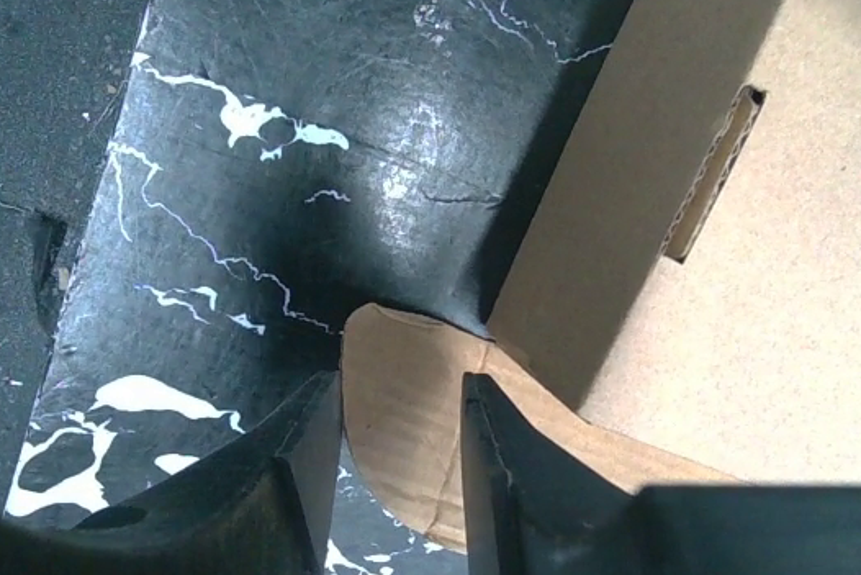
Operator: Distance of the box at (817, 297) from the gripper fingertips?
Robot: approx. 0.082 m
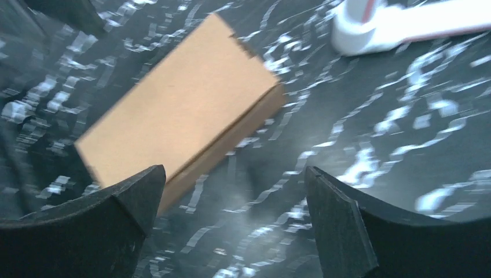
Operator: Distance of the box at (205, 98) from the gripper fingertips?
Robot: approx. 0.091 m
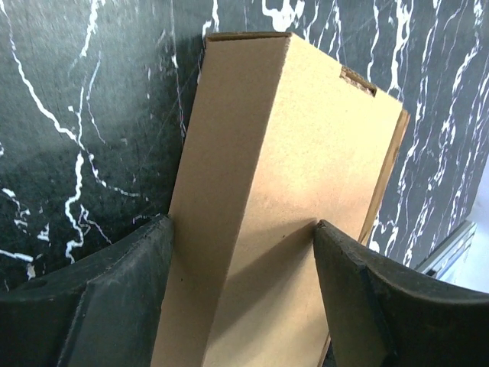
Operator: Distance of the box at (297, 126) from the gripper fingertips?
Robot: approx. 0.054 m
